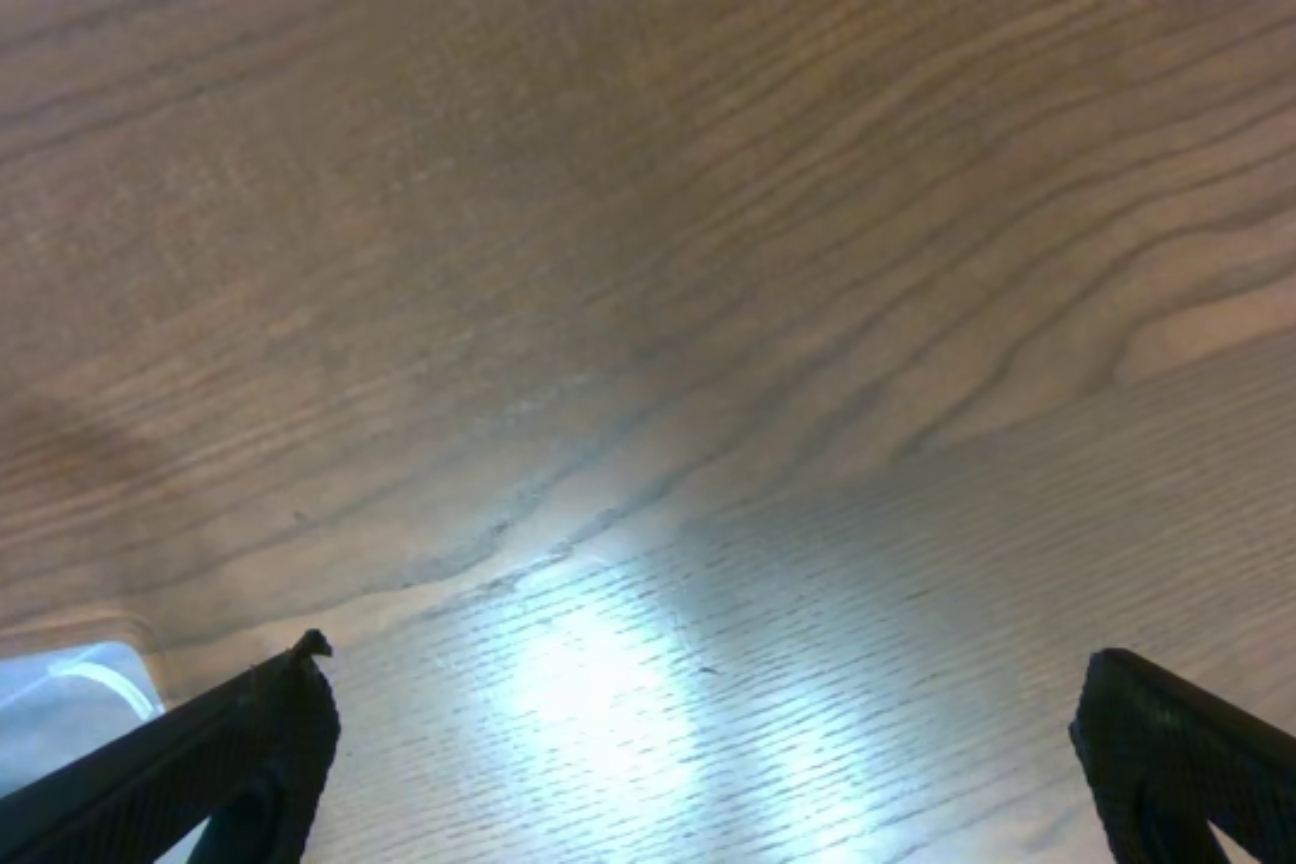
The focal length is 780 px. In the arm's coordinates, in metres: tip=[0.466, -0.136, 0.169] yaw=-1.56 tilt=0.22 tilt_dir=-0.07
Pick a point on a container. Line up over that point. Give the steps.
Container: at (34, 706)
Spot straight below the gripper: (693, 421)
Error right in the image ≈ -0.256 m
Error up in the image ≈ -0.114 m
Image right, in the arm's axes = (cos(yaw), sin(yaw)) = (cos(-1.56), sin(-1.56)) = (0.011, -1.000)
Image up, in the arm's axes = (-sin(yaw), cos(yaw)) = (1.000, 0.011)
Move = error right * image right + error up * image up = -0.256 * (0.011, -1.000) + (-0.114) * (1.000, 0.011) = (-0.117, 0.255) m
Target = tip + move = (0.466, -0.136) + (-0.117, 0.255) = (0.349, 0.119) m
Distance to move = sqrt((-0.117)^2 + 0.255^2) = 0.281 m
Lined up before the move (within 0.02 m)? 0.281 >= 0.02, so no
